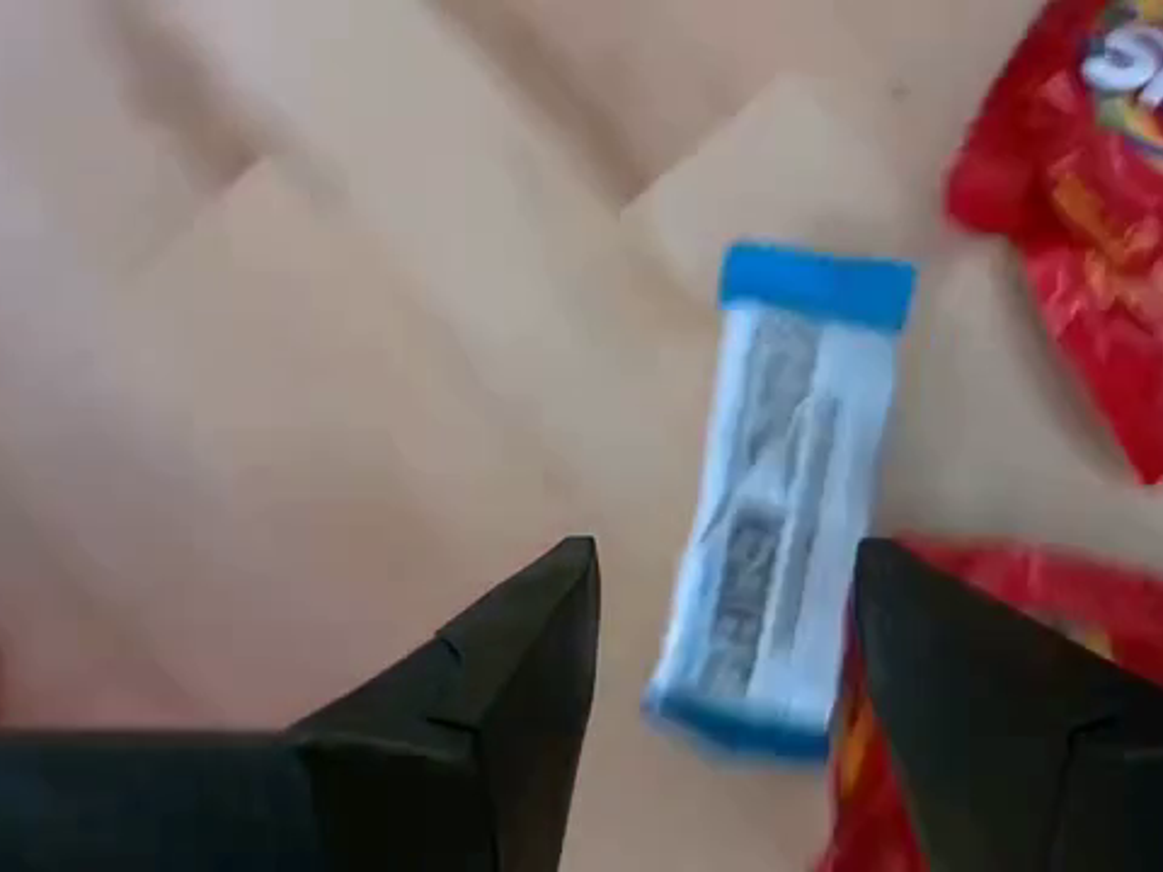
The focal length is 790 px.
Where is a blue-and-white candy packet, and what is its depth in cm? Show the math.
Pixel: (781, 519)
Endpoints: (730, 753), (822, 252)
Size in the image = √((822 - 730)² + (753 - 252)²) = 509 px
Actual size ≈ 8.9 cm
Distance = focal length · actual size / size in the image = 790 · 8.9 / 509 = 13.8 cm
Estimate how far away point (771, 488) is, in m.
0.136
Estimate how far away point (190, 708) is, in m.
0.150
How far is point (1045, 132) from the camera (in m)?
0.135
